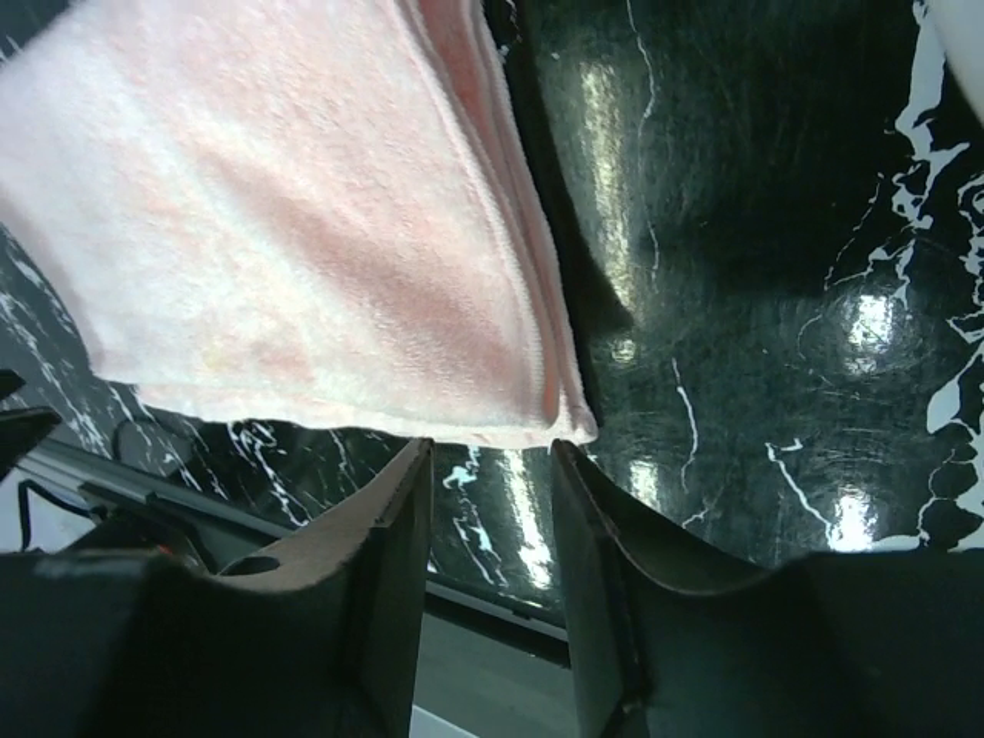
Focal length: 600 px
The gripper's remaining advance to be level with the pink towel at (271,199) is 10.6 cm.
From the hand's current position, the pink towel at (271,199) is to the left.
